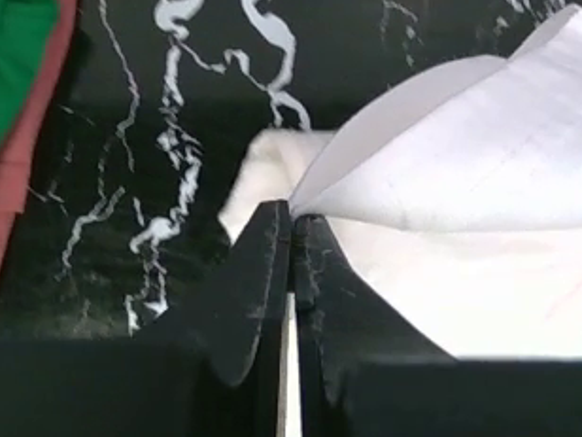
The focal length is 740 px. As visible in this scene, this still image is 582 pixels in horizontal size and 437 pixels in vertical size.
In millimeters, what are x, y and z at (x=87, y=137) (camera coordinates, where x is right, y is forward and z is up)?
(-91, 330, 37)

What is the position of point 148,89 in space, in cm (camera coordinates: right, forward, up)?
(-6.5, 33.2, 5.9)

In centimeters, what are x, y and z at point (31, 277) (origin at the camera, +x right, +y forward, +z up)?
(-11.4, 32.9, -2.5)

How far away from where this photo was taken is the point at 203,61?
333 millimetres

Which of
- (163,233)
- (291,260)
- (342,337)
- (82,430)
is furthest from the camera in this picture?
(163,233)

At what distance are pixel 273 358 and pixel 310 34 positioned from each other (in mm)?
274

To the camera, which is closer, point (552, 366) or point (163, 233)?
point (552, 366)

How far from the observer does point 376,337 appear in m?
0.084

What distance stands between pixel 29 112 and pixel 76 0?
0.059 m

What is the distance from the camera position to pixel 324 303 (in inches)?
3.73

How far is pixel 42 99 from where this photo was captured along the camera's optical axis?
314 mm

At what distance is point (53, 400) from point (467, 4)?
13.28 inches

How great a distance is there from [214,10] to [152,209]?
0.312 ft

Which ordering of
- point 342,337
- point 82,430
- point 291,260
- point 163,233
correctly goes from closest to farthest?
point 82,430 < point 342,337 < point 291,260 < point 163,233

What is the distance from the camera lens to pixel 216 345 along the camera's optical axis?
82mm

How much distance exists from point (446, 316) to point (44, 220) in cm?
18.1

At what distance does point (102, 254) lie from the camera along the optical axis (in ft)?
1.084

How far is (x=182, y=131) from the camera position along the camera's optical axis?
332 millimetres

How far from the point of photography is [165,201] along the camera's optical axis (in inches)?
13.06

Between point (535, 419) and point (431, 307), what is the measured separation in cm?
29.1

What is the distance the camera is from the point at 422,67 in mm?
338

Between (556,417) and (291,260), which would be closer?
(556,417)

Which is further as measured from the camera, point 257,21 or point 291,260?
point 257,21
